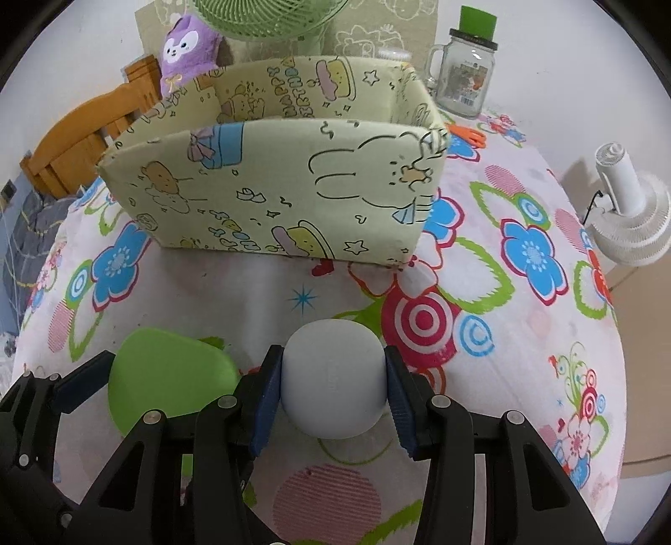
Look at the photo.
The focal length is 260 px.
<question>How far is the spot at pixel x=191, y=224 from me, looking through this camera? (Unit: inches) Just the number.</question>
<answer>5.6</answer>
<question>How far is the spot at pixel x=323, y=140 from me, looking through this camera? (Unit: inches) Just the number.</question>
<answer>3.4</answer>
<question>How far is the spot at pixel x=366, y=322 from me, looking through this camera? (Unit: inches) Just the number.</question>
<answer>5.9</answer>
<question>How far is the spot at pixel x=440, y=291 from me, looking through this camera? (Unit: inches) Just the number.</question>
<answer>6.2</answer>
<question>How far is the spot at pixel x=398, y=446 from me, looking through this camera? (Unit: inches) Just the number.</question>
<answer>4.5</answer>
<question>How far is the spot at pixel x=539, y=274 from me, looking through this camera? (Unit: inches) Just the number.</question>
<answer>6.4</answer>
